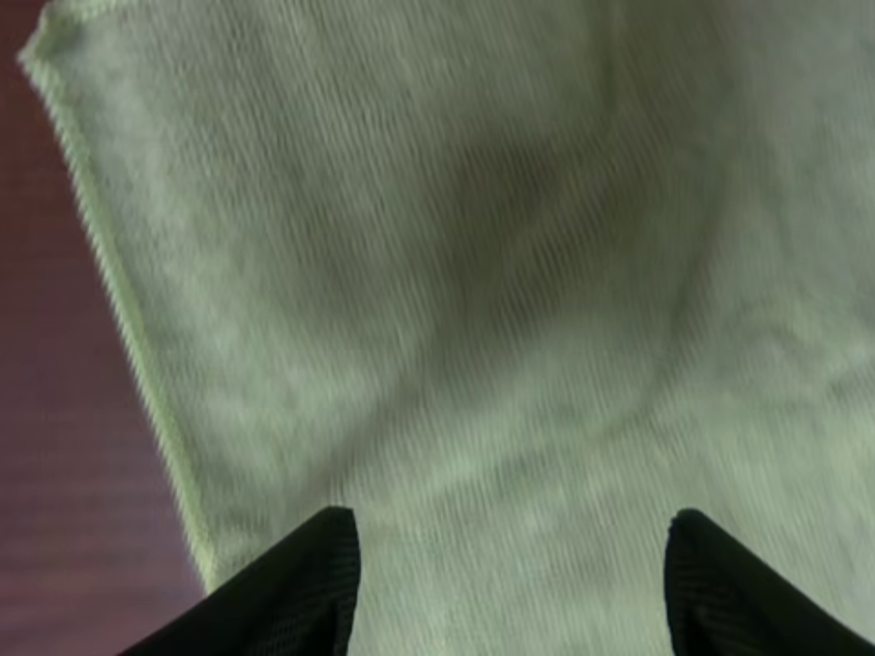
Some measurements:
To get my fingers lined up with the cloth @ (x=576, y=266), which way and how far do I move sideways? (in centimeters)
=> 2.0 centimeters right, approximately.
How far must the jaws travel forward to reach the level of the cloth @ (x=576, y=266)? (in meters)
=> Close to 0.081 meters.
